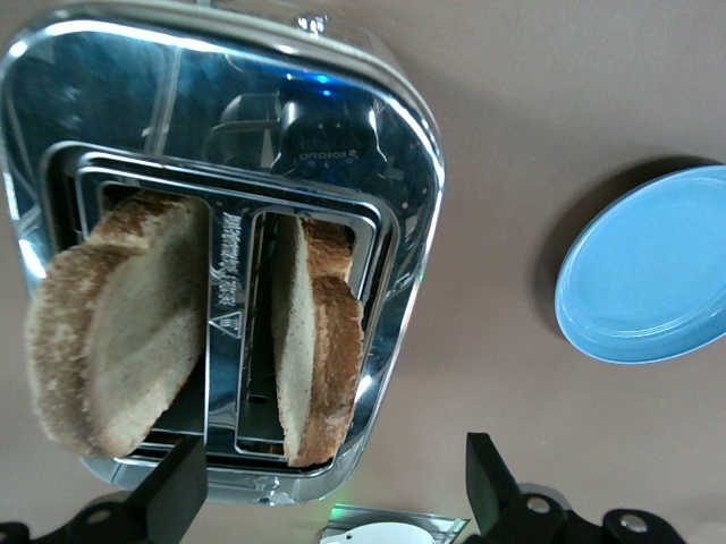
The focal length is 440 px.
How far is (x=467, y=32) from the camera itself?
0.286m

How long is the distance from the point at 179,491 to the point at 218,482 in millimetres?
123

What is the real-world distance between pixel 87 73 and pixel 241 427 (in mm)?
173

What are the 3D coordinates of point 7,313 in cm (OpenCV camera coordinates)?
(-31.9, 3.2, 38.7)

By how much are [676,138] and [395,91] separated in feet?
0.994

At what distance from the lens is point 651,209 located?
1.157 ft

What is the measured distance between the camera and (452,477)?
55.9 centimetres

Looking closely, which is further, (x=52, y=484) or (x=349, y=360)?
(x=52, y=484)

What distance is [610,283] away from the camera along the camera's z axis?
1.290 ft

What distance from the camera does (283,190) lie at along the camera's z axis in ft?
0.484

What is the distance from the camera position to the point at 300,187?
0.147 m

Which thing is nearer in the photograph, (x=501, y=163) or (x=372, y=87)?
(x=372, y=87)

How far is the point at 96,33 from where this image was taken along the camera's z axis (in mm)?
123

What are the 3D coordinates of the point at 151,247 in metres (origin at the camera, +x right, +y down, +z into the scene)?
(-0.075, -0.010, 0.152)

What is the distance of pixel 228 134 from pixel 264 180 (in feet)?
0.059

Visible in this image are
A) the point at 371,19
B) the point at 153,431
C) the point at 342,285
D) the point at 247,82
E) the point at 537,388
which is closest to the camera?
the point at 247,82

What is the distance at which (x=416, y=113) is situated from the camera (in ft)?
0.457
